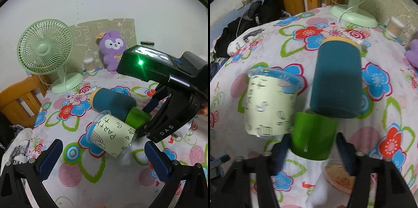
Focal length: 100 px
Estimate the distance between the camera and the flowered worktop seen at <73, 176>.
15.4 centimeters
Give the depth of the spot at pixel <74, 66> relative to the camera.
51.2 centimeters
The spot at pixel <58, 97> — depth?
38.6 centimeters
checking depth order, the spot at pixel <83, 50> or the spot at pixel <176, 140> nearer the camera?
the spot at pixel <176, 140>
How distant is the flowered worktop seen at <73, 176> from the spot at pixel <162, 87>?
25.0 centimeters
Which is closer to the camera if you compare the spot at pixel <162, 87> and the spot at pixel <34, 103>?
the spot at pixel <162, 87>
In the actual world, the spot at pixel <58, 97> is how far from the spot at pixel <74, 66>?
22.6 centimeters
